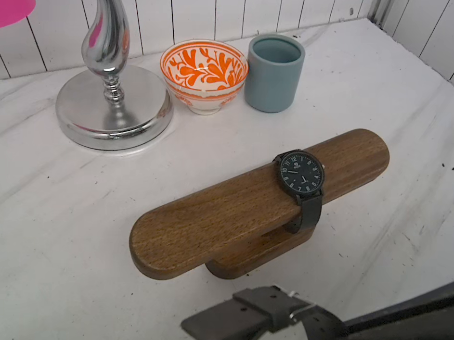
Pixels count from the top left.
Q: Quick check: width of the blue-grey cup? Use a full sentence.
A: The blue-grey cup is approximately 66 millimeters in width.
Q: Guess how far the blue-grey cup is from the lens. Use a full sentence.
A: The distance between the lens and the blue-grey cup is 411 millimeters.
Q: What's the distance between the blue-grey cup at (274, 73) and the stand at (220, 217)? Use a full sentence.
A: The direct distance between the blue-grey cup and the stand works out to 238 millimeters.
